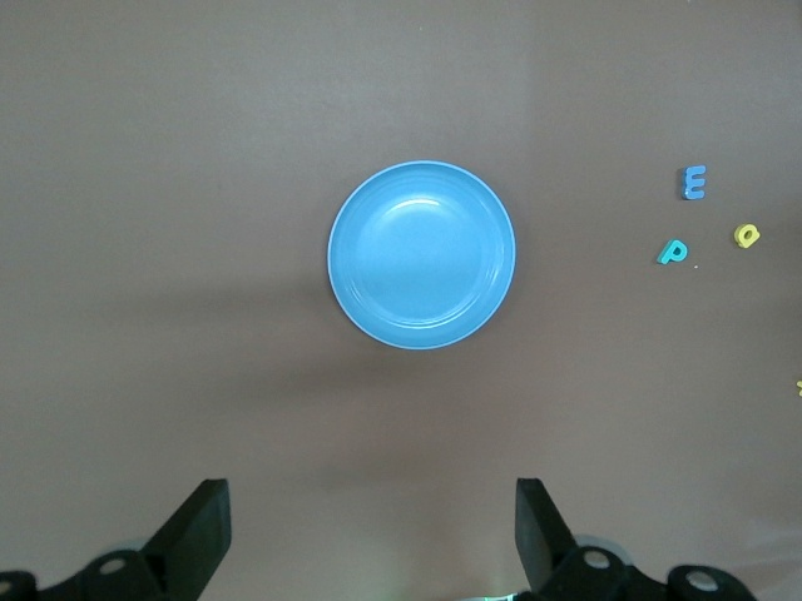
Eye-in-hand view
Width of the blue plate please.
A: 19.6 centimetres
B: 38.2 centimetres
A

